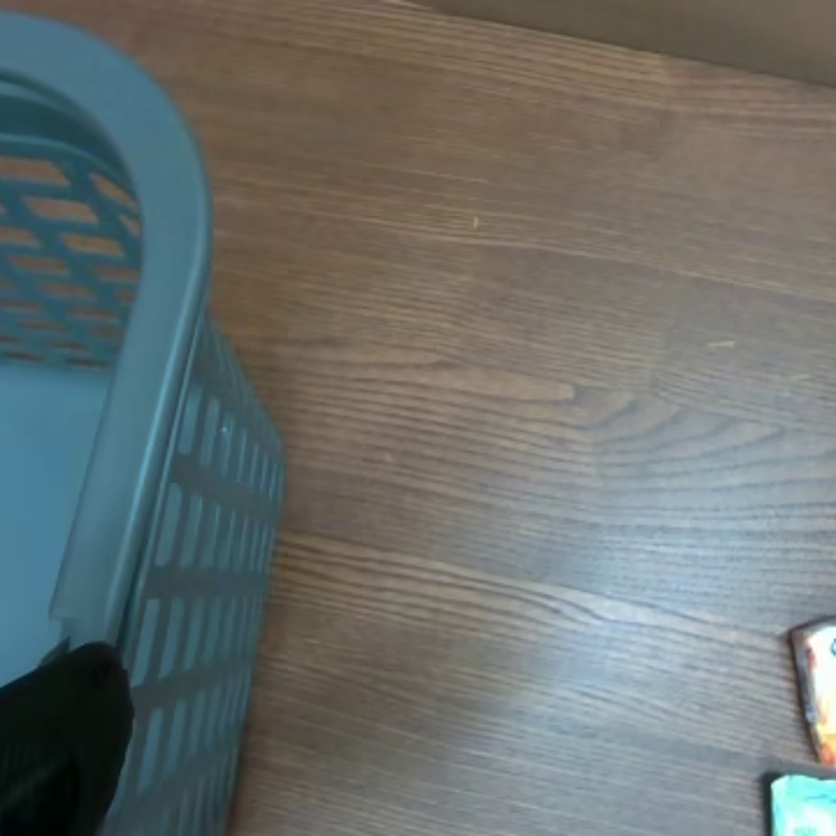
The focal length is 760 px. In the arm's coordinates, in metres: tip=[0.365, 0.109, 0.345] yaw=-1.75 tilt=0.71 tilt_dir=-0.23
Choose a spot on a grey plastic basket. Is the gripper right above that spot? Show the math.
Grey plastic basket: pixel (29, 474)
Spot straight below the gripper: (483, 634)
Offset right in the image ≈ -0.259 m
Offset up in the image ≈ 0.084 m
Image right, in the arm's axes = (cos(yaw), sin(yaw)) = (cos(-1.75), sin(-1.75)) = (-0.178, -0.984)
Image up, in the arm's axes = (-sin(yaw), cos(yaw)) = (0.984, -0.178)
Move = offset right × image right + offset up × image up = -0.259 × (-0.178, -0.984) + 0.084 × (0.984, -0.178) = (0.129, 0.240) m
Target = tip + move = (0.365, 0.109) + (0.129, 0.240) = (0.494, 0.349) m
Length of the move = √(0.129² + 0.240²) = 0.272 m
Lined up (within 0.02 m)? 0.272 ≥ 0.02, so no
